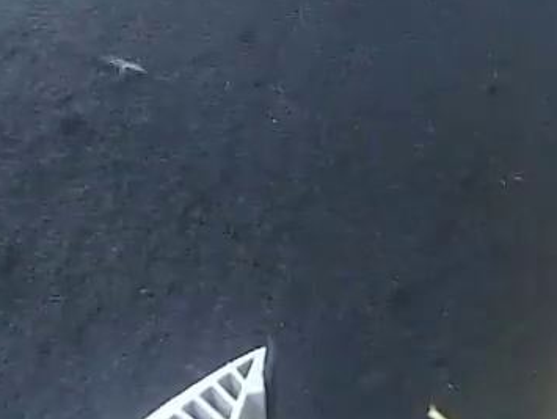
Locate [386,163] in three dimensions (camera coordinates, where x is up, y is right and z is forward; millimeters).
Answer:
(16, 39, 255)

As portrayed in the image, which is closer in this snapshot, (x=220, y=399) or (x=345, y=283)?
(x=220, y=399)

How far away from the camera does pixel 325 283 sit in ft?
0.735

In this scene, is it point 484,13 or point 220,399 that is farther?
point 484,13

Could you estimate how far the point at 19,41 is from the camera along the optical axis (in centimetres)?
29.1

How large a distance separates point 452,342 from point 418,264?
29 mm

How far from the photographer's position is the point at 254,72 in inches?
11.16

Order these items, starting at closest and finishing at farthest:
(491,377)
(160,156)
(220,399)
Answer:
(220,399) < (491,377) < (160,156)

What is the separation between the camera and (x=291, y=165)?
0.254m

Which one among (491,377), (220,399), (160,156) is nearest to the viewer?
(220,399)

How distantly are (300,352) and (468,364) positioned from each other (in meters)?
0.050

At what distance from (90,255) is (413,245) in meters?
0.103

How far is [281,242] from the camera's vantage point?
0.766ft

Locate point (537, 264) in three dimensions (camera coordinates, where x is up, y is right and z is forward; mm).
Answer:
(-18, 85, 229)

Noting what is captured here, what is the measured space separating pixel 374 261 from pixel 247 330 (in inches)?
1.87

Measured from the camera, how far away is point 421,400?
0.200 meters

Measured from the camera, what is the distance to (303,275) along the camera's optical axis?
226 mm

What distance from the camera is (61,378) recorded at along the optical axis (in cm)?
20.4

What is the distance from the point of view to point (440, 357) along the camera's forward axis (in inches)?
8.21

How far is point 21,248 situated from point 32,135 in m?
0.048

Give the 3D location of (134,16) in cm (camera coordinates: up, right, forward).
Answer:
(7.9, -5.8, 30.3)

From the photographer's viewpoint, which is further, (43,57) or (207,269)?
(43,57)

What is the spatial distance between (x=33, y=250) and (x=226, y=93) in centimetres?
9.2
